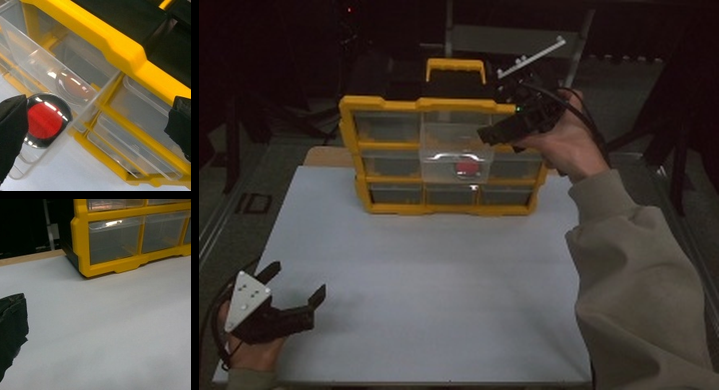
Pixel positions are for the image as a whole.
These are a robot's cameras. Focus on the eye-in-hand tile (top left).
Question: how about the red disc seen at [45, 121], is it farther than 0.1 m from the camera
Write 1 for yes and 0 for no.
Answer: 1

